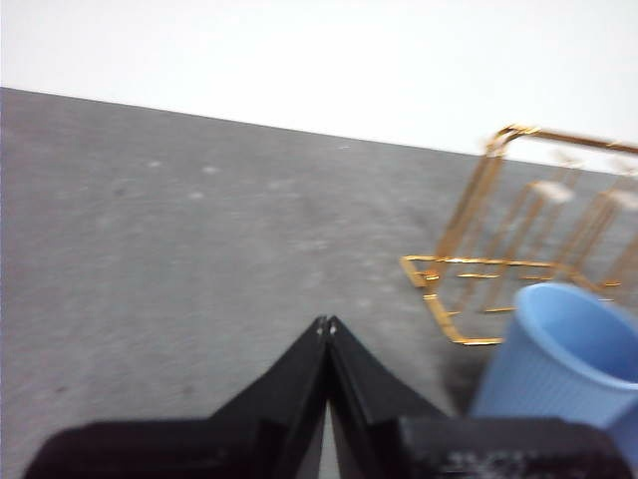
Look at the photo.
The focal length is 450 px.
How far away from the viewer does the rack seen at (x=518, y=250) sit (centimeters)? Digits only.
56.8

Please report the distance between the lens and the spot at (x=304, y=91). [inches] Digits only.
28.9

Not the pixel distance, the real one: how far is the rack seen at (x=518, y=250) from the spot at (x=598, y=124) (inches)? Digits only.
20.7

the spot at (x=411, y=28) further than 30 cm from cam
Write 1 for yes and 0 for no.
1

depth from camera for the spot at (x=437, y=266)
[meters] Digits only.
0.465

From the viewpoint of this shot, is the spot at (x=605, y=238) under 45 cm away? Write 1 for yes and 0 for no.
0

